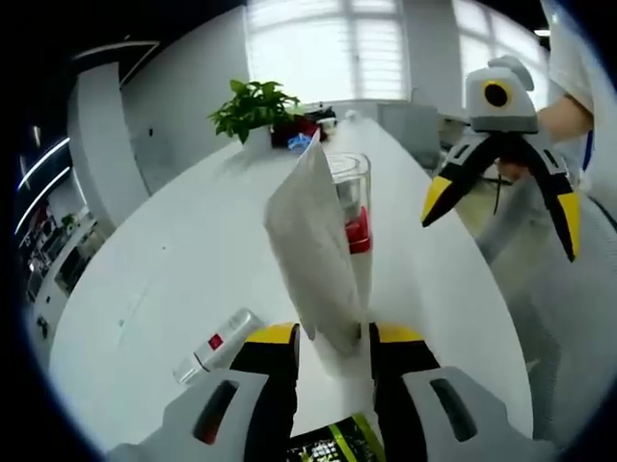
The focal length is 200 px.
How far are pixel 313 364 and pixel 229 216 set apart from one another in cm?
35.9

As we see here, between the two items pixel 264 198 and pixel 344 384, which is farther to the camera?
pixel 264 198

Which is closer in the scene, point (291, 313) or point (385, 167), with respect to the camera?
point (291, 313)

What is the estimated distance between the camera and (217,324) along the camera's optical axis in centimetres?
20.8

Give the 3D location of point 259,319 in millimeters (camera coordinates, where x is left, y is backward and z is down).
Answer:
(79, -213, 94)

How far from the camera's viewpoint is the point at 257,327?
0.193 metres

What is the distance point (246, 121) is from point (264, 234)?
575 mm

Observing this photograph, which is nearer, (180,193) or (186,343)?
(186,343)

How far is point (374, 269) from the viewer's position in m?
0.257

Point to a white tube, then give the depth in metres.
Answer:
(222,344), 0.161 metres

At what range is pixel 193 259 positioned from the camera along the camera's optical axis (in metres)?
0.309

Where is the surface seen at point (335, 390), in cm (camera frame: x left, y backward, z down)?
(-0.7, -14.7, 13.9)

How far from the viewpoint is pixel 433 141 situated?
121.7 centimetres

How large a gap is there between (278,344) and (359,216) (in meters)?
0.082

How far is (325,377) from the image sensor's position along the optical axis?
15.8 cm

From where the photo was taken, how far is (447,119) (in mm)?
1696

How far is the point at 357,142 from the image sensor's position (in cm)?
78.3

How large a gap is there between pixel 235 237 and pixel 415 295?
1.012 feet
